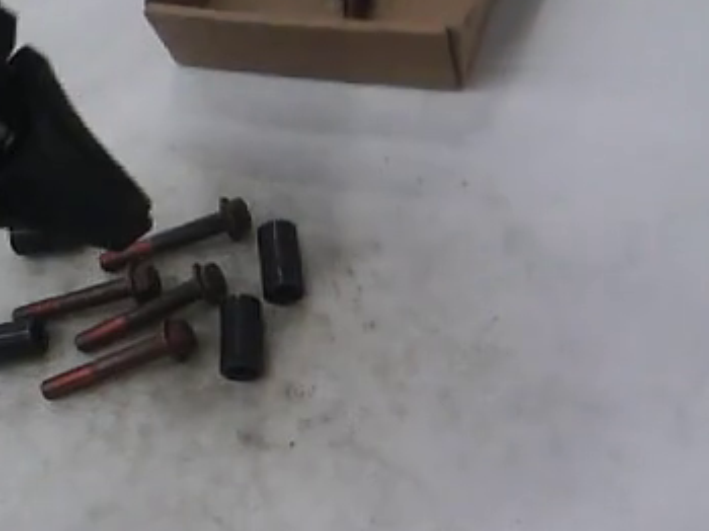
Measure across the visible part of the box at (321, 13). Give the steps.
Actual span ≈ 16.0 cm
Edge pixels: (144, 13), (491, 13)
Span in pixels = 491 - 144 = 347 px
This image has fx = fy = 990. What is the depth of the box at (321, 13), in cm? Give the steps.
Depth = focal length * actual span / span in pixels = 990 * 16.0 / 347 = 45.6 cm
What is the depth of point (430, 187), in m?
0.431
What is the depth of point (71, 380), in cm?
44.2
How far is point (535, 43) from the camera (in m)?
0.444
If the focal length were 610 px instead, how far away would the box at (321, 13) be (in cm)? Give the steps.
Depth = focal length * actual span / span in pixels = 610 * 16.0 / 347 = 28.1 cm
